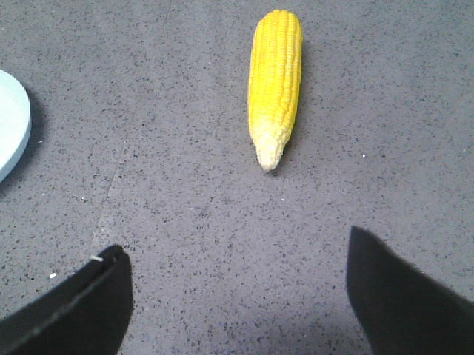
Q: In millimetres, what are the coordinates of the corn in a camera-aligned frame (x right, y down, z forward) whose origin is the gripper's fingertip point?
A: (34, -126, 215)
